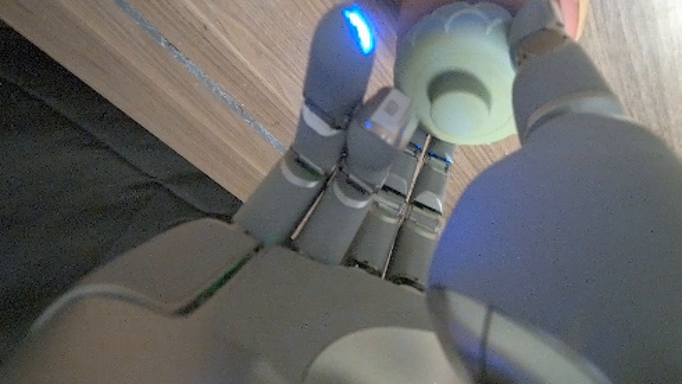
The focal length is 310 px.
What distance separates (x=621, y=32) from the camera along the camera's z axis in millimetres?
136

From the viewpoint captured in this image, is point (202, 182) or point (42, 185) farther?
point (202, 182)

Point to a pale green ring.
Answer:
[466, 59]

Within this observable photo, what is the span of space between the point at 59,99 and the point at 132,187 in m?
0.14

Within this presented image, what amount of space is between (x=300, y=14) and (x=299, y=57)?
37 mm

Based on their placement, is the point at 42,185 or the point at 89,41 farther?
the point at 42,185

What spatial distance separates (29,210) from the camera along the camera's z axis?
47.8cm

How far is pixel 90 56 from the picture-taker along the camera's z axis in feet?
1.41

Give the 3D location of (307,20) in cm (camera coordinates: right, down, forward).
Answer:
(-2.2, -11.4, 22.6)

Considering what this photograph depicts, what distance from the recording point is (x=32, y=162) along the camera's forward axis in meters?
0.48

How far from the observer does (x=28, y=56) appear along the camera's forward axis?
492mm

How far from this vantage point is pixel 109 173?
1.744 feet

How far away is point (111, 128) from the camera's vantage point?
0.53 m

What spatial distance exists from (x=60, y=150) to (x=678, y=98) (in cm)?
67.7

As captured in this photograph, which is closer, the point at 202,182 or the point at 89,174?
the point at 89,174

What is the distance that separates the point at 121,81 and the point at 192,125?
9.6 centimetres

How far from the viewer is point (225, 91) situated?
35.1 cm

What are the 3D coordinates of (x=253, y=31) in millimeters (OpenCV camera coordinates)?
(-68, -120, 261)
